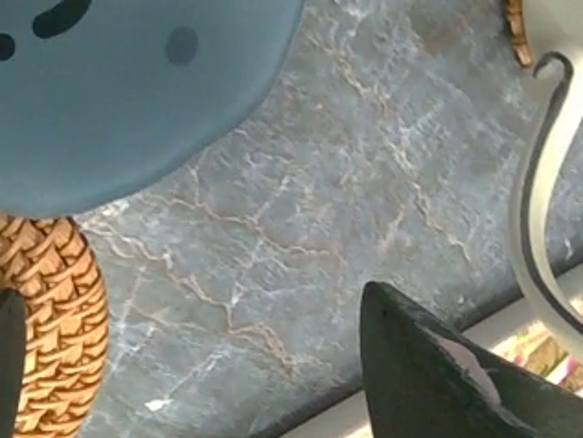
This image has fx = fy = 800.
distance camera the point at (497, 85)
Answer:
I'd say 208 mm.
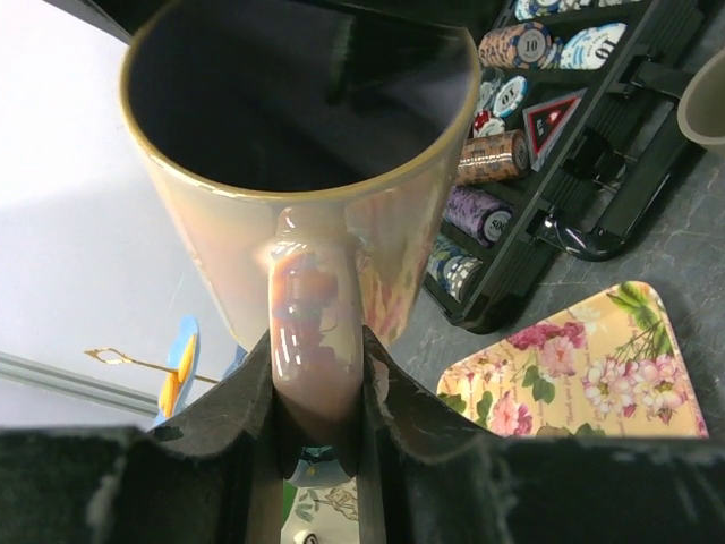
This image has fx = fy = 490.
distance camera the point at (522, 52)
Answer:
I'd say 464 mm.
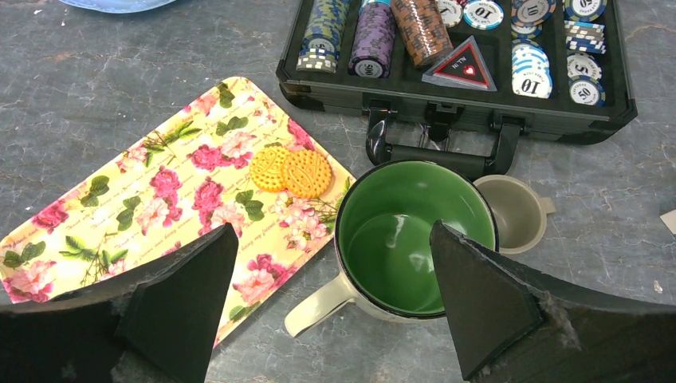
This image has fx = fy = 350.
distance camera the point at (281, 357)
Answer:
I'd say 289 mm.
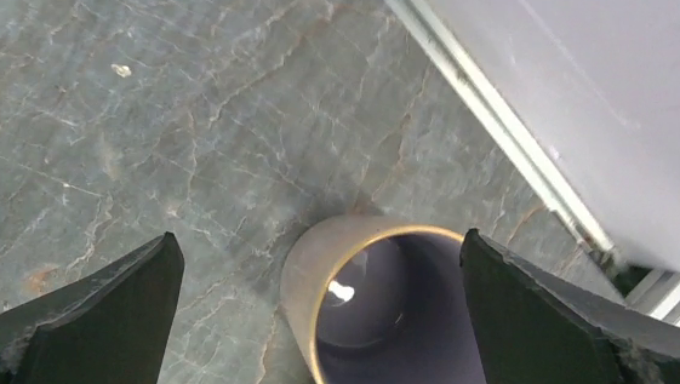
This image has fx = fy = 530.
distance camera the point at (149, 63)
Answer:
I'd say 293 mm.
